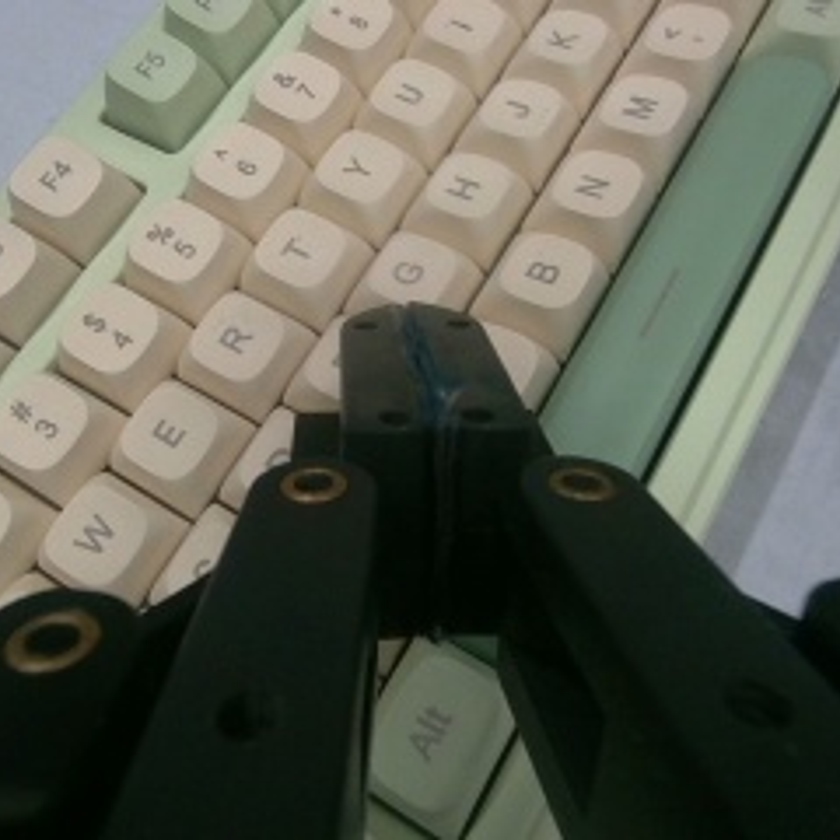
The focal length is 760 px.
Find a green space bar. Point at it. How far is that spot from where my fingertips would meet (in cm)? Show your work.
Where the fingertips would meet: pixel (398, 388), depth ≈ 10.8 cm
Green space bar: pixel (691, 246), depth ≈ 12.0 cm
Forward = object depth - fingertip depth = 12.0 - 10.8 = 1.2 cm
Right of the fingertips ≈ 4.7 cm
Down from the fingertips ≈ -2.3 cm
Distance = √(forward² + right² + down²) = √(1.2² + 4.7² + (-2.3)²) = 5.4 cm
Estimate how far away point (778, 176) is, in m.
0.12
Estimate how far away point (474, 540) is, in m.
0.09
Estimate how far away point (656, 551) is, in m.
0.07
